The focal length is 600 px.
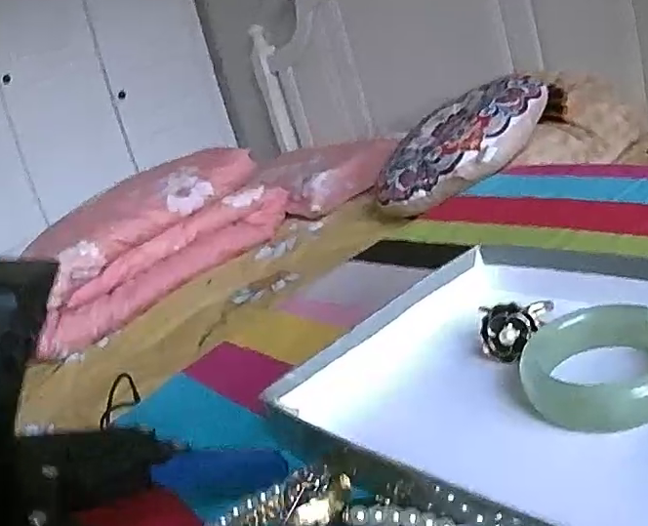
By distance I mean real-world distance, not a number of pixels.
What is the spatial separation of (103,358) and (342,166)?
2.442 ft

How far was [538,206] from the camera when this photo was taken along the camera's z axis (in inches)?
19.83

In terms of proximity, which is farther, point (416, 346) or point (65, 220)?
point (65, 220)

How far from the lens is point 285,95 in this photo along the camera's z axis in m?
2.08

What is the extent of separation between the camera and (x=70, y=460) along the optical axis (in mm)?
224

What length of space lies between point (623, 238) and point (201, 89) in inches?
90.24

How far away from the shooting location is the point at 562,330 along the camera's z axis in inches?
10.39

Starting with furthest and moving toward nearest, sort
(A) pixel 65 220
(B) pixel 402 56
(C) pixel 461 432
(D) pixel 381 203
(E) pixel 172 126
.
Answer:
(E) pixel 172 126, (B) pixel 402 56, (A) pixel 65 220, (D) pixel 381 203, (C) pixel 461 432

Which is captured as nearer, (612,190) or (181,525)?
(181,525)

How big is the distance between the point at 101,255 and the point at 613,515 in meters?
1.23

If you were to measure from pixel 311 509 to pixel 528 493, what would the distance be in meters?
0.08

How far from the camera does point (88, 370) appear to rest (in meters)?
1.07

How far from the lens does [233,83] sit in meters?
2.38

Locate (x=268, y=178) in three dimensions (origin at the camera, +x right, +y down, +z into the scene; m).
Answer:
(-0.165, -0.247, 1.737)

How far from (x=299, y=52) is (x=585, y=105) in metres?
1.09

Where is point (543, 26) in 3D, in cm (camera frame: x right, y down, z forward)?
(44.2, -54.6, 120.7)

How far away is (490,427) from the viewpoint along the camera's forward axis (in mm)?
242

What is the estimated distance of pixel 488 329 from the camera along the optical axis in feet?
0.93

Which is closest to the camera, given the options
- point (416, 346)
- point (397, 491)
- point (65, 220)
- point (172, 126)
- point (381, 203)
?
point (397, 491)

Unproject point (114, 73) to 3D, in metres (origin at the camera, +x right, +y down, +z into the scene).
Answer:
(-0.854, -0.772, 2.219)

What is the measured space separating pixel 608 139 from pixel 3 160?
1.99 m

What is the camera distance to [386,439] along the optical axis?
263 mm

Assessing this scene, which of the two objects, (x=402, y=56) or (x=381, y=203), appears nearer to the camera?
(x=381, y=203)
